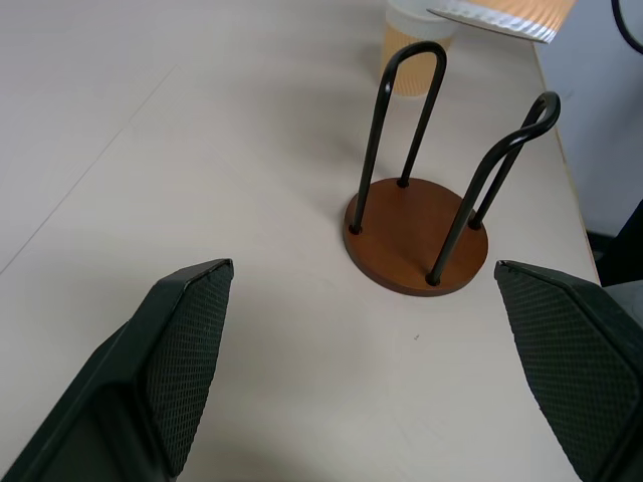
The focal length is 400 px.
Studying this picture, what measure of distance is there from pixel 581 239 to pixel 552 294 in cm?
27.3

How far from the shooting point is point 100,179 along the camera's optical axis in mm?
315

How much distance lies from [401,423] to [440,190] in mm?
176

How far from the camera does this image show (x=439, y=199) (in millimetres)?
304

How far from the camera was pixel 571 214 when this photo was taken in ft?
1.04

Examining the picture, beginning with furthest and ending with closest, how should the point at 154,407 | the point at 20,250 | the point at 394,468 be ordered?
the point at 20,250 → the point at 394,468 → the point at 154,407

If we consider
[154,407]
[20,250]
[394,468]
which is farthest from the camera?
[20,250]

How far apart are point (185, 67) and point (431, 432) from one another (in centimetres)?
40.6

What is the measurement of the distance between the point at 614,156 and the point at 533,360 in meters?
1.05

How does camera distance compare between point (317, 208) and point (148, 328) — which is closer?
point (148, 328)

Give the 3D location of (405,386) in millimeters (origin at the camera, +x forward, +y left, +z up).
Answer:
(227, -48, -83)

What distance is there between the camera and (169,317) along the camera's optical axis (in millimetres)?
68

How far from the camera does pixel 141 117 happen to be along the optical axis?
1.193 feet

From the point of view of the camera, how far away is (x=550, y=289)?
8.0cm

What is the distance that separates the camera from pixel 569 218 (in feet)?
1.03

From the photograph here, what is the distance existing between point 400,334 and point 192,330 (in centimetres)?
19.1

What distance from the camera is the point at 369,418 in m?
0.22

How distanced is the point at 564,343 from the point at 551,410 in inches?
0.60

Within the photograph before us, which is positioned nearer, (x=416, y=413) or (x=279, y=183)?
(x=416, y=413)

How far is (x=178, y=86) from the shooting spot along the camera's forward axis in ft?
1.29

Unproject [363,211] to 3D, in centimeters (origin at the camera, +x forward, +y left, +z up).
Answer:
(26.6, -2.8, 2.1)

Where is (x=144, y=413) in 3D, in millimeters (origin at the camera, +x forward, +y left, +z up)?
(60, 27, -26)

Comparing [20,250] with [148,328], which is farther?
[20,250]
